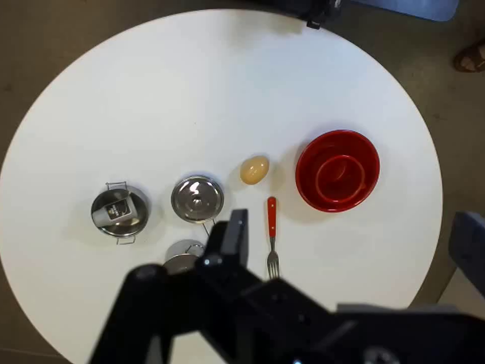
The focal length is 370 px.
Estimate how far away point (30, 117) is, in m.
0.632
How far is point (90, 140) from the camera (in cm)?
65.7
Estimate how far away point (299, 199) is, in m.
0.751
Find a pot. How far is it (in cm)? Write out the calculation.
Position in the image: (141, 219)
Opposite edges: (96, 198), (146, 223)
Size in pixels = √((146 - 96)² + (223 - 198)²) = 56 px
Physical size ≈ 10.0 cm
Depth = focal length · physical size / size in pixels = 370 · 10.0 / 56 = 66.1 cm
